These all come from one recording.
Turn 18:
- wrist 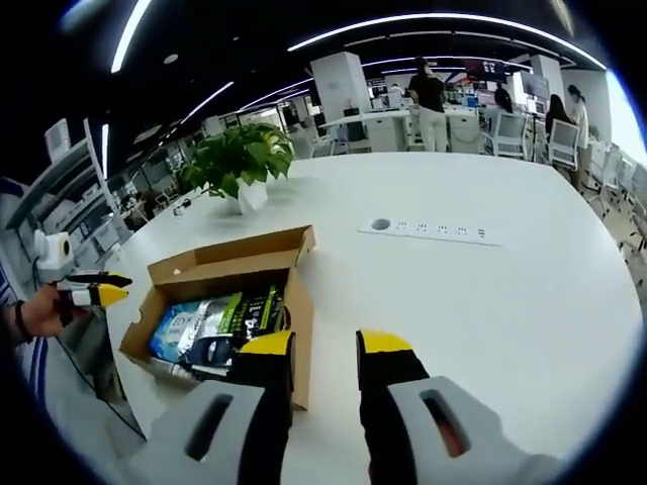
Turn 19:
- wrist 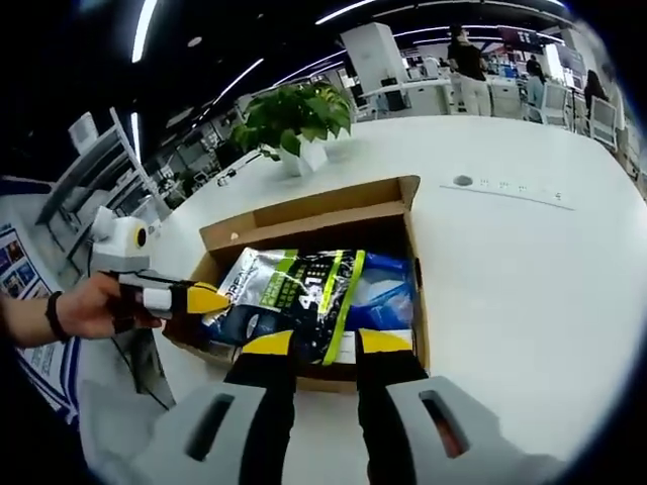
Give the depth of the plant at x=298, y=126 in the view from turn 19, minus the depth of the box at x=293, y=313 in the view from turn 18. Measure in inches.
11.4 in.
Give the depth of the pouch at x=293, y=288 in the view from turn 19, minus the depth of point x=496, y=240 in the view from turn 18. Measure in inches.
-3.9 in.
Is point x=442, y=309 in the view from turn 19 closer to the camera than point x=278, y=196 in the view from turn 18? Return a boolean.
True
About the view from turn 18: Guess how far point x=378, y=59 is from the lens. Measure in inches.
160.0 in.
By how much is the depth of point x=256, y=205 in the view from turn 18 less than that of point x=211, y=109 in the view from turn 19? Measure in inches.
152.3 in.
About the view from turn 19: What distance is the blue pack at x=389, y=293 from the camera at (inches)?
6.8 in.
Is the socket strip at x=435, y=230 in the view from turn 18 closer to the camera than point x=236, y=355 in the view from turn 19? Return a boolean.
False
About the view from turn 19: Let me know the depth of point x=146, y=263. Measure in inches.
8.0 in.
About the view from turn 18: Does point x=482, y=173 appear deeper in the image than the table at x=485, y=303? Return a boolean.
True
